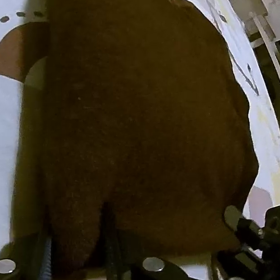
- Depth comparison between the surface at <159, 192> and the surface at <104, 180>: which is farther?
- The surface at <159, 192>.
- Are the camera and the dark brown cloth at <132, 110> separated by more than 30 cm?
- No.
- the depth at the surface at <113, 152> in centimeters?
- About 12 cm.
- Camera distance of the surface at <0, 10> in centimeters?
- About 13 cm.
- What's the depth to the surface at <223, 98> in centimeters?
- About 23 cm.
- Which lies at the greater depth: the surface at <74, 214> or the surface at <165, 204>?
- The surface at <165, 204>.
